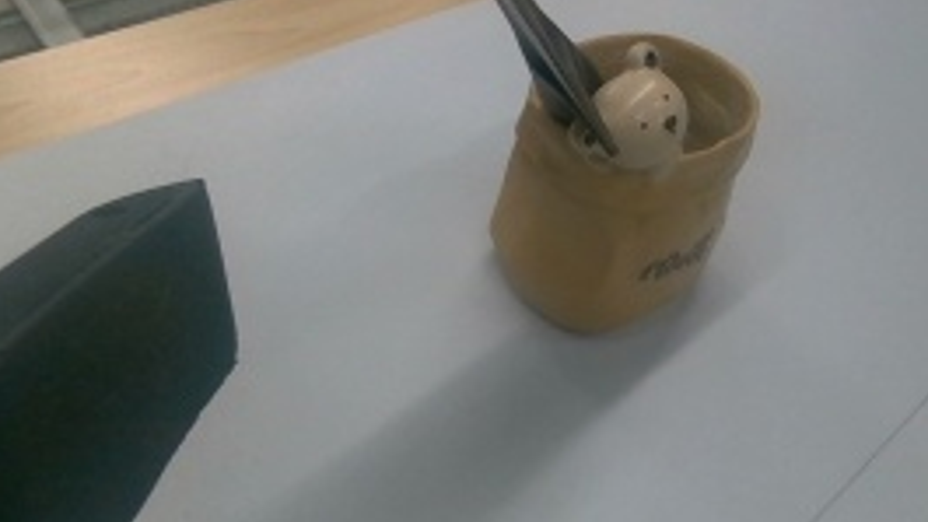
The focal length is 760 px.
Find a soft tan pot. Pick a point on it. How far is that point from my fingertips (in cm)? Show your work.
Where the fingertips would meet: at (590, 244), depth ≈ 10.8 cm
Soft tan pot: at (621, 187), depth ≈ 22.2 cm
Forward = object depth − fingertip depth = 22.2 − 10.8 = 11.4 cm
Right of the fingertips ≈ 1.4 cm
Down from the fingertips ≈ -2.2 cm
Total distance = √(forward² + right² + down²) = √(11.4² + 1.4² + (-2.2)²) = 11.7 cm
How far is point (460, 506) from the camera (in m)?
0.227
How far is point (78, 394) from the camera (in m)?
0.064
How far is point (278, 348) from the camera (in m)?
0.255
